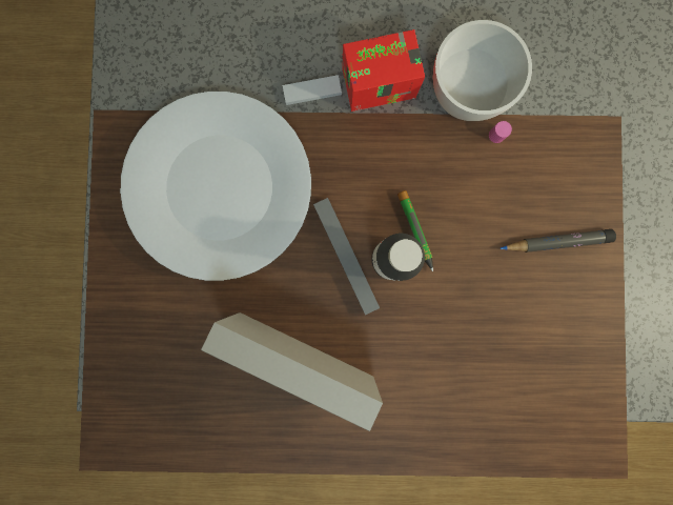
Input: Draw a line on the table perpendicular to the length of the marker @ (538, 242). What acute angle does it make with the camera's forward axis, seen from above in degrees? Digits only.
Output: 7
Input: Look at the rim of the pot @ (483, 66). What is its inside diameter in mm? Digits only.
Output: 97
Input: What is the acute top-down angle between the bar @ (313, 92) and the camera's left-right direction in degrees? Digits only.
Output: 11
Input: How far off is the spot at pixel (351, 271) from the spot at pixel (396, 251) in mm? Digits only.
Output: 107
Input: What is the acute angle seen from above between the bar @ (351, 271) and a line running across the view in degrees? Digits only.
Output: 65
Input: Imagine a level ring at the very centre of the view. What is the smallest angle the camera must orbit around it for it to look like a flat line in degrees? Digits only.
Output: 87
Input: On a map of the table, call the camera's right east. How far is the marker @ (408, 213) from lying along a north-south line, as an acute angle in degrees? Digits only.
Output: 18
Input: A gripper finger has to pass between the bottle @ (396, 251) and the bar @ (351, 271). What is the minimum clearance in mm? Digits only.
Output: 14
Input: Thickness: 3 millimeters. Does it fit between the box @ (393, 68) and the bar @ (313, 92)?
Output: yep
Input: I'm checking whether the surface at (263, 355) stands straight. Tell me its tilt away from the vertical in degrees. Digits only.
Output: 90
